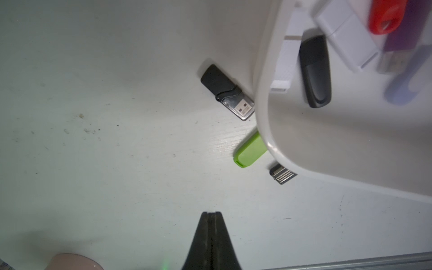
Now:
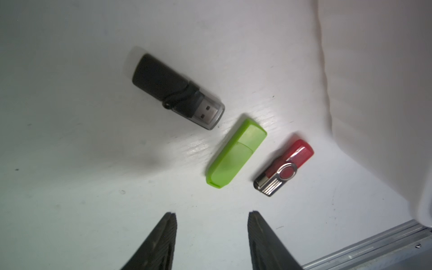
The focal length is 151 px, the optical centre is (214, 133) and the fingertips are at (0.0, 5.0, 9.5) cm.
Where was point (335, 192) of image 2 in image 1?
[343, 197]
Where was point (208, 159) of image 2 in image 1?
[237, 143]
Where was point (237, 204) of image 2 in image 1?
[253, 186]
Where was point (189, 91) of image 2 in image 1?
[234, 91]
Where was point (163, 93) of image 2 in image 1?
[217, 90]
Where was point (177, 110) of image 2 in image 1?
[224, 103]
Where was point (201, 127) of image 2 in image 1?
[238, 117]
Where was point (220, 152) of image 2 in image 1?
[247, 140]
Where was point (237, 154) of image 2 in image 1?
[259, 144]
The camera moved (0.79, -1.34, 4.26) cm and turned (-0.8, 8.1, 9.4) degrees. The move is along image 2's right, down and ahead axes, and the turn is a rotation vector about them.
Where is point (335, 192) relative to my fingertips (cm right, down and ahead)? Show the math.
Same point in image 1: (343, 197)
Lens distortion: small
Without the rotation = (343, 197) rotated by (0.8, -8.1, -9.4) degrees = (317, 170)
Shift in y = 170 − 192 = -22 px
Pixels from centre = 170 − 133 = 37 px
Depth = (focal length × move down − pixels from centre × move ahead) / shift = (151 × (-1.34) − 37 × 4.26) / (-22) = (-202.34 − 157.62) / (-22) = -359.96 / (-22) = 16.4 cm
Right of the camera ≈ 13.2 cm
Down from the camera ≈ 6.0 cm
Offset = (right, down, depth) − fingertips = (13.2, 6.0, 16.4) − (0.0, 5.0, 9.5) = (13.2, 1.0, 6.9) cm
Would the fingertips close on that exact spot? no
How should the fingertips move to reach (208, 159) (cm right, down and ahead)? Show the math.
Same point in image 1: (237, 143)
Lens distortion: small
Without the rotation = (237, 143) rotated by (0.8, -8.1, -9.4) degrees = (217, 139)
Shift in y = 139 − 159 = -20 px
Pixels from centre = 139 − 133 = 6 px
Depth = (focal length × move down − pixels from centre × move ahead) / shift = (151 × (-1.34) − 6 × 4.26) / (-20) = (-202.34 − 25.56) / (-20) = -227.9 / (-20) = 11.4 cm
Right of the camera ≈ -0.5 cm
Down from the camera ≈ 1.8 cm
Offset = (right, down, depth) − fingertips = (-0.5, 1.8, 11.4) − (0.0, 5.0, 9.5) = (-0.5, -3.2, 1.9) cm
Would the fingertips close on that exact spot? no
